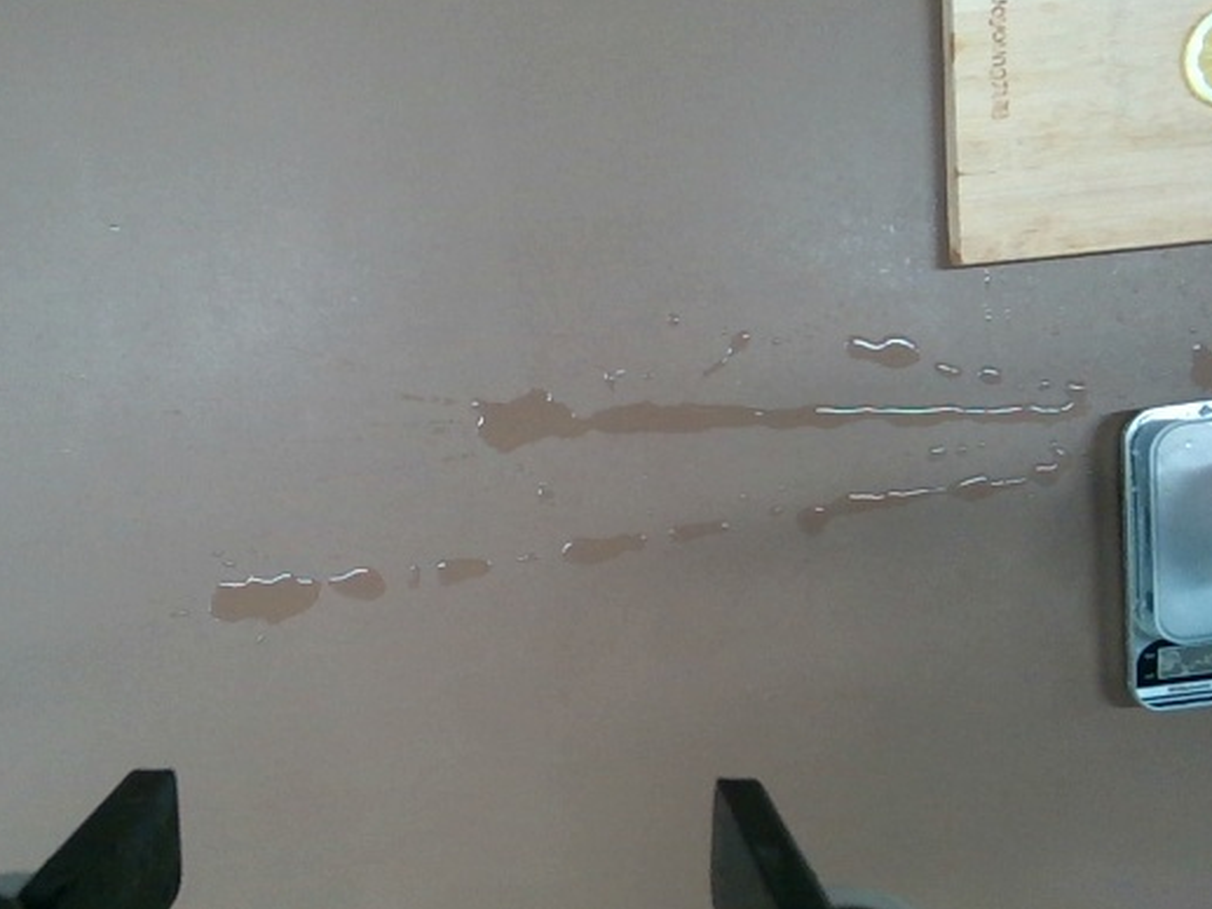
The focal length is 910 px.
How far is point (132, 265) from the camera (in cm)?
57.9
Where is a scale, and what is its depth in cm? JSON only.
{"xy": [1182, 450], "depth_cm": 55.5}
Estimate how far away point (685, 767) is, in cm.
63.1
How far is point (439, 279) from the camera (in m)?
0.579
